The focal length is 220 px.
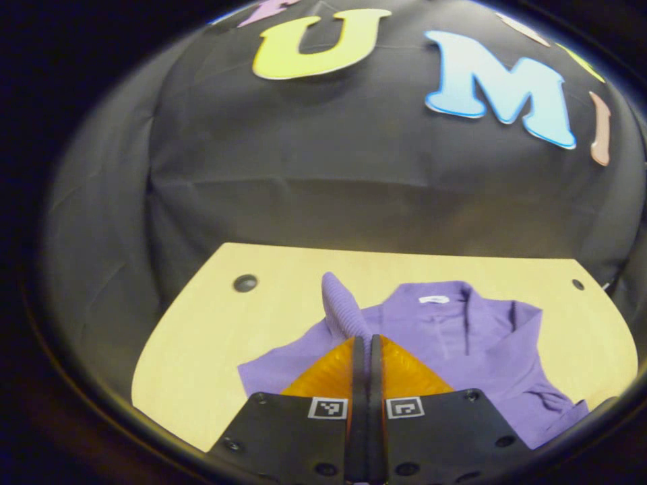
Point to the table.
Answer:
(205, 336)

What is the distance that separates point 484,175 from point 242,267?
580 mm

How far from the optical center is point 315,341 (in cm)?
27.2

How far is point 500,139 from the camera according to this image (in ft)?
0.935

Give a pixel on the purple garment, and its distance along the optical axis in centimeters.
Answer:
[475,336], 23.5 centimeters

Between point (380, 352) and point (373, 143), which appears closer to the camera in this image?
point (380, 352)

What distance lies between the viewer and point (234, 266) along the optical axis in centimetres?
45.0

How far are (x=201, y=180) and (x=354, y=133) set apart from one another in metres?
0.494

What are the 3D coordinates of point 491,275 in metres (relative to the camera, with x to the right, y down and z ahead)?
(0.366, 0.086, 0.359)

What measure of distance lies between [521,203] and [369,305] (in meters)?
0.467

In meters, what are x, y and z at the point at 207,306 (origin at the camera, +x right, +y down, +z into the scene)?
(-0.219, 0.128, 0.333)

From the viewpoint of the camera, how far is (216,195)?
587 millimetres

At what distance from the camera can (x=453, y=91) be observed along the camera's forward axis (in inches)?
10.40

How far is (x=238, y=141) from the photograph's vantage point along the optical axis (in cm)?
48.3

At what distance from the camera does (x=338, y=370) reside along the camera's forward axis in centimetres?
8.9

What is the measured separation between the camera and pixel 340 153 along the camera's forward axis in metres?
0.425

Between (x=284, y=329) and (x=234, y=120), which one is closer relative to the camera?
(x=284, y=329)

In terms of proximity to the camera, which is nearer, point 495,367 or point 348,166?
point 495,367

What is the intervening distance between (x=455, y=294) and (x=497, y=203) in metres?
0.276
